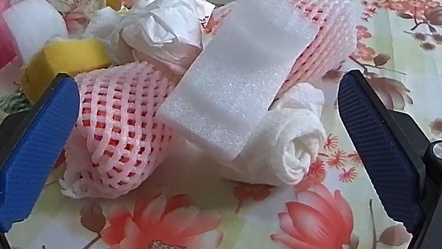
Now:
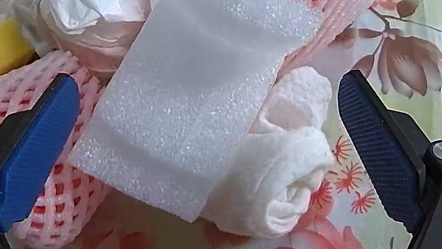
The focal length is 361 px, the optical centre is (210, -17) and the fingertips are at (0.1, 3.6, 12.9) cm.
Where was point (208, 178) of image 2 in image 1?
[249, 124]
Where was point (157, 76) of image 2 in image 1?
[223, 60]
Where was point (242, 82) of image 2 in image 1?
[272, 69]
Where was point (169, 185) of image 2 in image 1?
[223, 128]
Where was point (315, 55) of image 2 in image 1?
[313, 80]
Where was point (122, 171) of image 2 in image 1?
[195, 118]
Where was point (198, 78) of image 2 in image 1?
[246, 64]
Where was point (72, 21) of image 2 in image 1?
[156, 38]
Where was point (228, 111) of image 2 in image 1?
[263, 85]
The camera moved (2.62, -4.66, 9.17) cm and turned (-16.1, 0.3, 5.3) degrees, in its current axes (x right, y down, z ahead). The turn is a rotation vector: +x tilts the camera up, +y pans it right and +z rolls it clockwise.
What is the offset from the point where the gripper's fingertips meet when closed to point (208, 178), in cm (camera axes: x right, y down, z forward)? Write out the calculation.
Match in image 1: (249, 124)
Lens distortion: large, but it has little effect on this depth
With the camera's turn undone = (249, 124) rotated by (16.1, -0.3, -5.3) degrees = (252, 12)
Parallax in y = 12 - 178 = -166 px
Pixels from centre = 12 - (-17) = 29 px
Depth = (focal length * move down - pixels from centre * move ahead) / parallax = (361 * (-4.66) - 29 * 9.17) / (-166) = (-1682.26 - 265.93) / (-166) = -1948.19 / (-166) = 11.7 cm
Right of the camera: about -0.1 cm
Down from the camera: about 7.1 cm
Offset = (right, down, depth) - fingertips = (-0.1, 7.1, 11.7) - (0.1, 3.6, 12.9) = (-0.2, 3.5, -1.2) cm
If I closed now, would that point be between the fingertips? no
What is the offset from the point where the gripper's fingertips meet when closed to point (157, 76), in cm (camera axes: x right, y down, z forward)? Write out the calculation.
Match in image 1: (223, 60)
Lens distortion: small
With the camera's turn undone = (223, 60) rotated by (16.1, -0.3, -5.3) degrees = (223, -44)
Parallax in y = -44 - 76 = -120 px
Pixels from centre = -44 - (-17) = -27 px
Depth = (focal length * move down - pixels from centre * move ahead) / parallax = (361 * (-4.66) - (-27) * 9.17) / (-120) = (-1682.26 - (-247.59)) / (-120) = -1434.67 / (-120) = 12.0 cm
Right of the camera = (x - centre x) * depth / focal length = (157 - 210) * 12.0 / 361 = -1.8 cm
Down from the camera = (y - centre y) * depth / focal length = (76 - (-17)) * 12.0 / 361 = 3.1 cm
Offset = (right, down, depth) - fingertips = (-1.8, 3.1, 12.0) - (0.1, 3.6, 12.9) = (-1.9, -0.5, -0.9) cm
If I closed now, would that point be between the fingertips? yes
